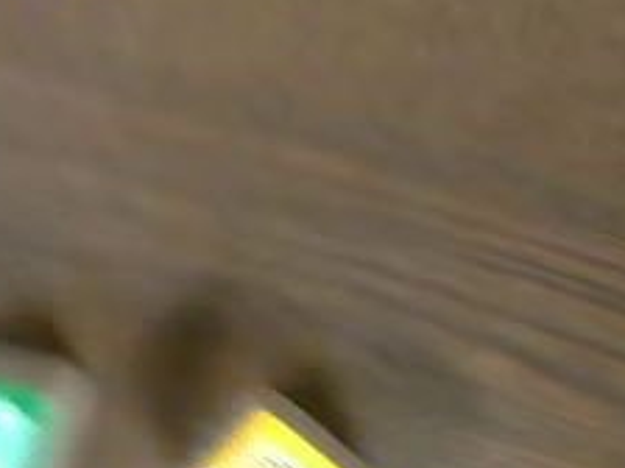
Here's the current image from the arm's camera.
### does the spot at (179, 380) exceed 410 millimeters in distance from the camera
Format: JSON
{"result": false}

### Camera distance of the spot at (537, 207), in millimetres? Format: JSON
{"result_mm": 214}

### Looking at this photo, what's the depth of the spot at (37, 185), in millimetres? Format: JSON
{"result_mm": 210}

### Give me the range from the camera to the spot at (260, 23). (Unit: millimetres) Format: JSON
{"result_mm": 212}

